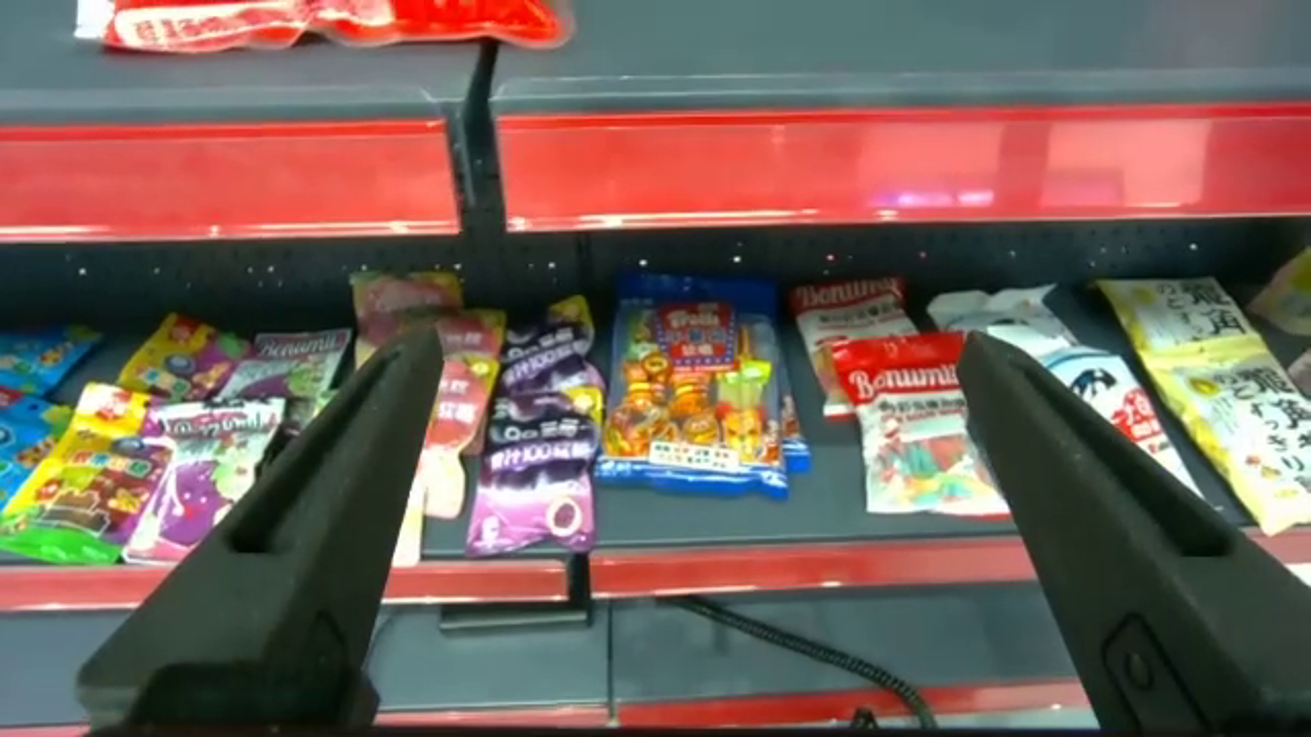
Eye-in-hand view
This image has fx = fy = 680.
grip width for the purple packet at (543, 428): 9.0 cm
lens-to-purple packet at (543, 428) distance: 56.8 cm
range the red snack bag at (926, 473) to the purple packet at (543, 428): 31.2 cm
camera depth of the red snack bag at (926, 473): 53.4 cm
